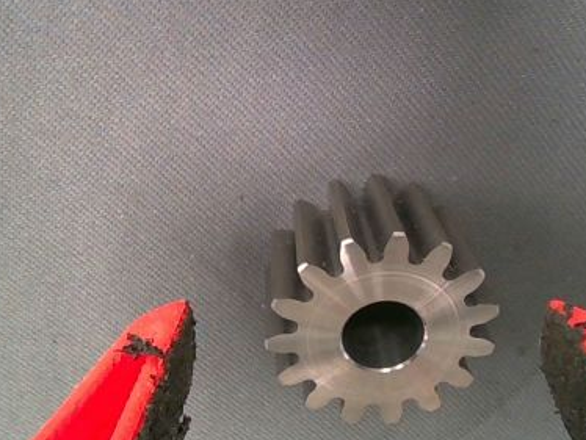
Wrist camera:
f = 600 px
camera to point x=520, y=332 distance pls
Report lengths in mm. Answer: That's 141 mm.
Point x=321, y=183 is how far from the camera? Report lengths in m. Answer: About 0.122 m from the camera.
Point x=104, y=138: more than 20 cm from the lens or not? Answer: no
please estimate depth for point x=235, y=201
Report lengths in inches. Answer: Its depth is about 4.8 in.
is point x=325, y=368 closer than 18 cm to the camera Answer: yes
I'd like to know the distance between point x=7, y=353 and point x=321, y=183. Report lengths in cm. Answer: Somewhere around 7.9 cm.
